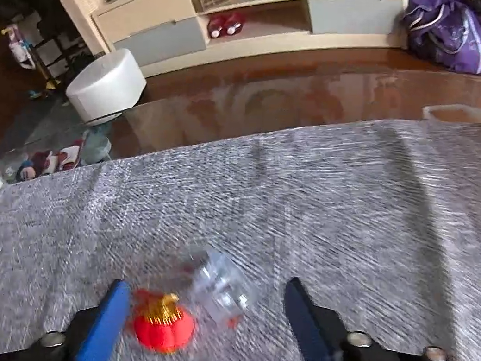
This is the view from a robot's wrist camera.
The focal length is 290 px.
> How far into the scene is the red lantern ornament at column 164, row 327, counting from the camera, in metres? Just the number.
0.156
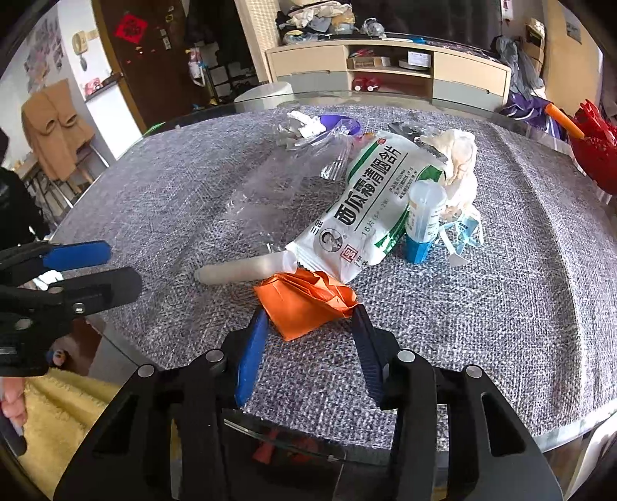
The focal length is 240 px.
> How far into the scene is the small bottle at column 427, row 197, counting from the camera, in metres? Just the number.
0.101
